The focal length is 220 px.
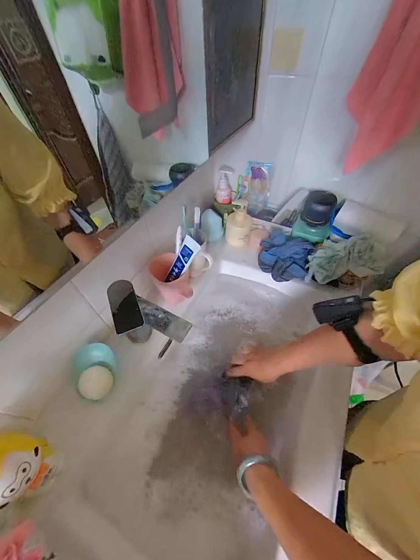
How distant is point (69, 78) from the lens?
695 mm

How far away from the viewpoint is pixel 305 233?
631 millimetres

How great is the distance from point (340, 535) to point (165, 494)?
274 millimetres

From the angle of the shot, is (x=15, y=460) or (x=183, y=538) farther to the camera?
(x=183, y=538)

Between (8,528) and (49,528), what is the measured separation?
0.169 ft

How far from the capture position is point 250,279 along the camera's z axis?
67.2 cm

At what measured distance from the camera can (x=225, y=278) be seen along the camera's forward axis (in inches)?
26.63

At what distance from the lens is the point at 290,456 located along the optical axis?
384mm

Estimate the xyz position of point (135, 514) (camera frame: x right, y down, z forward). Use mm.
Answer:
(-122, 384, 367)

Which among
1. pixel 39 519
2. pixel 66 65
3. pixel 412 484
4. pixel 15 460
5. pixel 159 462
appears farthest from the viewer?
pixel 66 65

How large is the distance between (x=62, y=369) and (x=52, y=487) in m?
0.178

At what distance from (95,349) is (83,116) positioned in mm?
829

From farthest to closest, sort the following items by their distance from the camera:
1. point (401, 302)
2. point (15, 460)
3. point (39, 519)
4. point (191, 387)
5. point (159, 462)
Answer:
point (191, 387) > point (159, 462) > point (39, 519) > point (15, 460) > point (401, 302)

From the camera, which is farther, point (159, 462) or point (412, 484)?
point (159, 462)

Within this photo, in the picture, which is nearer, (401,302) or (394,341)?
(401,302)

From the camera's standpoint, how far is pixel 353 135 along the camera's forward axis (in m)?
0.455

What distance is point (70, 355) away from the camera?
0.426 m

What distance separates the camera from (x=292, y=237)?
0.646m

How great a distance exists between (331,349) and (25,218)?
70.3cm

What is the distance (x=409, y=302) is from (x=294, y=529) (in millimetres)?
301

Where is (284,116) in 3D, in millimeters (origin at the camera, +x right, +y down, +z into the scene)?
(236, -515, 706)

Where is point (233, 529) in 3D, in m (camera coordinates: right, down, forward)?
(0.038, 0.401, 0.360)

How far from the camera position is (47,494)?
0.354 metres
